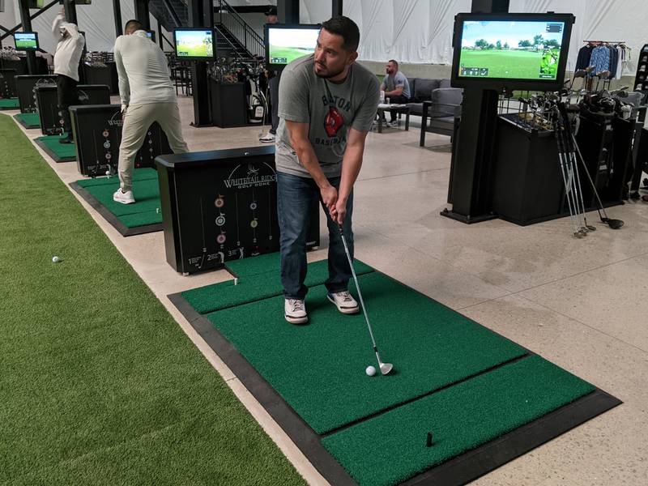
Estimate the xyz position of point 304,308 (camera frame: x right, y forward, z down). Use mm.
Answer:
(-102, 3061, 350)

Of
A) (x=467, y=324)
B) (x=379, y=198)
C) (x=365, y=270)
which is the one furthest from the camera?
(x=379, y=198)

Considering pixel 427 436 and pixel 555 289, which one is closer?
pixel 427 436

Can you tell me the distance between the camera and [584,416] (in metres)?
2.30

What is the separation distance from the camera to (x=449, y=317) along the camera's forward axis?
310cm

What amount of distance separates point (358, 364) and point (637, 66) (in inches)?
413

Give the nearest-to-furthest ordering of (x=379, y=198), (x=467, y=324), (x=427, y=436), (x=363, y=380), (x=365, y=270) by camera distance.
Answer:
(x=427, y=436)
(x=363, y=380)
(x=467, y=324)
(x=365, y=270)
(x=379, y=198)

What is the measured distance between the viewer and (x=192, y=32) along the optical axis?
9.70 m

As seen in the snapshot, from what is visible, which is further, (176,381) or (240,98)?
(240,98)

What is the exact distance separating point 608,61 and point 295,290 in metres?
9.65

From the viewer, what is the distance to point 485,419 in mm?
2246

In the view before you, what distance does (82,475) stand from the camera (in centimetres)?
192

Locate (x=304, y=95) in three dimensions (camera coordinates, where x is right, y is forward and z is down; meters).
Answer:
(-0.09, 2.57, -0.66)

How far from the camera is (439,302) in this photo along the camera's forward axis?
10.9 ft

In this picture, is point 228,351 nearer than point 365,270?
Yes

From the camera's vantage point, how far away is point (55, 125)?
9234 mm

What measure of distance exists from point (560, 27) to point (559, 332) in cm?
252

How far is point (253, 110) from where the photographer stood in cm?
1112

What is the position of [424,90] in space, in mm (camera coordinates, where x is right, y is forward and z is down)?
(2092, 11820, -3168)

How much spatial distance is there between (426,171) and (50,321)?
4946 mm

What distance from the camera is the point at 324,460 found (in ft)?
6.64

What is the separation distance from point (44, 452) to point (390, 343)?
1566 mm

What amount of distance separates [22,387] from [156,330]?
2.24 feet
